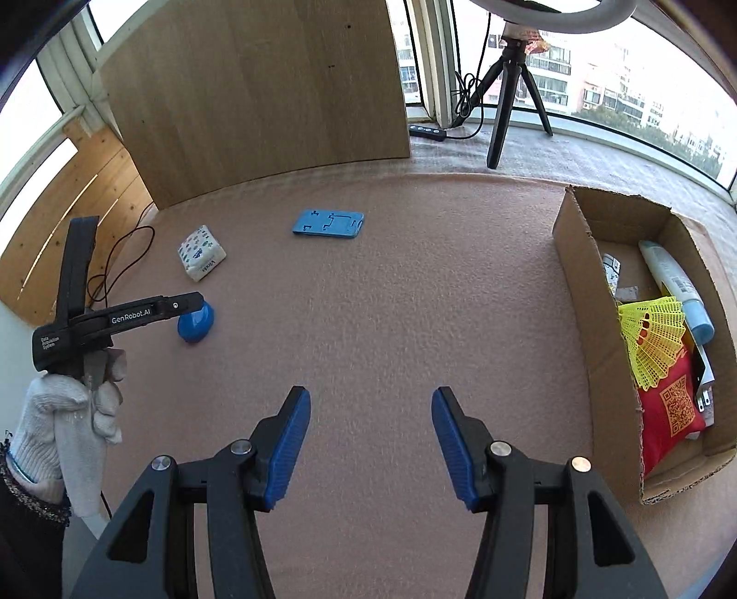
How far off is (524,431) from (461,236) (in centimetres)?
18.7

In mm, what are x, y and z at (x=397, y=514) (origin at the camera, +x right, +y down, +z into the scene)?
(19, 135, 163)

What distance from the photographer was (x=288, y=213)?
0.335 metres

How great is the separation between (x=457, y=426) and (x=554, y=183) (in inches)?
13.70

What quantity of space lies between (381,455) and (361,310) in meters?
0.121

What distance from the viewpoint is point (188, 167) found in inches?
15.24

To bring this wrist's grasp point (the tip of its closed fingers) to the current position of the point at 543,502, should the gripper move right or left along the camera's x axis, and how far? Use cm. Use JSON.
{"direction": "right", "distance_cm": 5.1}

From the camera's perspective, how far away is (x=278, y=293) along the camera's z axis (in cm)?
27.4

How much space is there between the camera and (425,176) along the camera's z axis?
312 millimetres

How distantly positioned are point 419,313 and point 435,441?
0.103 m

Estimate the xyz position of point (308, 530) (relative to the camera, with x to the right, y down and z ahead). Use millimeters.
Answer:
(-46, 157, 166)

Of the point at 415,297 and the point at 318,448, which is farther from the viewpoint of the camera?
the point at 415,297

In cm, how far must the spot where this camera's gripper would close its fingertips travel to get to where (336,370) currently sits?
9.9

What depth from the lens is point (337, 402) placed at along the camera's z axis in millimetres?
211

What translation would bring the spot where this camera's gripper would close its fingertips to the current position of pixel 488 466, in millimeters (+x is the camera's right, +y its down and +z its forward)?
(33, 6, -60)

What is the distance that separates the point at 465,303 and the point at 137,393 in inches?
15.12

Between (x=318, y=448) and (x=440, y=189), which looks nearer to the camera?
(x=318, y=448)

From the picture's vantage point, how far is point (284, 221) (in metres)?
0.328

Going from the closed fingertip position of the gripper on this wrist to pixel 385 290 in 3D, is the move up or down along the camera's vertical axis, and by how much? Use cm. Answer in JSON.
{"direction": "up", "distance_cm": 6.2}

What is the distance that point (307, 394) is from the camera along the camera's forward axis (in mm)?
114

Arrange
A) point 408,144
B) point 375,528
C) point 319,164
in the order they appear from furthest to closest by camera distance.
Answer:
point 319,164, point 408,144, point 375,528

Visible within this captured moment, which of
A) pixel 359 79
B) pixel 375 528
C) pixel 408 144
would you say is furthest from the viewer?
pixel 408 144

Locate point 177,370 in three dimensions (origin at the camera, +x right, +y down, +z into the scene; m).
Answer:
(-0.213, 0.056, 0.258)

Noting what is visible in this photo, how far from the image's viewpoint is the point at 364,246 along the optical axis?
279 millimetres

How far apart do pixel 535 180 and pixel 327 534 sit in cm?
42.4

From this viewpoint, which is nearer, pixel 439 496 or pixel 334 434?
pixel 439 496

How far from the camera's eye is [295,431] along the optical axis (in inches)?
3.68
